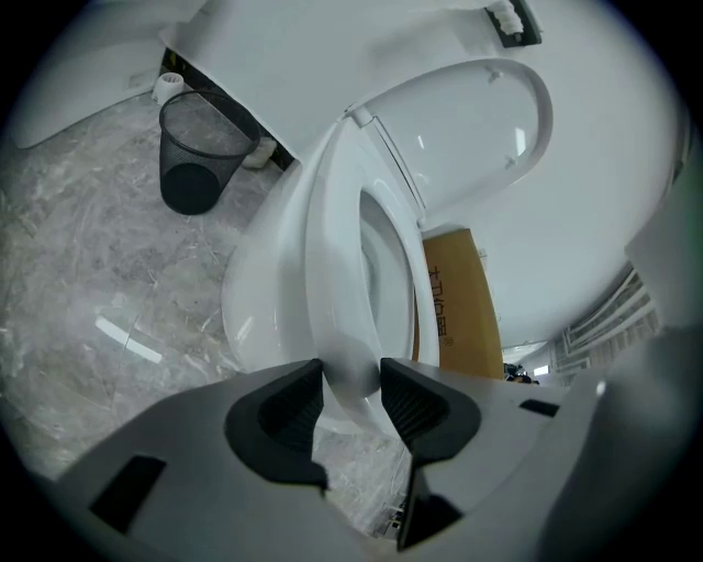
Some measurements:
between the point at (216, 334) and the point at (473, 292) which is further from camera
The point at (473, 292)

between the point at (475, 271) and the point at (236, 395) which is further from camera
The point at (475, 271)

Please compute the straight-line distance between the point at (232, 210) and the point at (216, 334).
41.6 cm

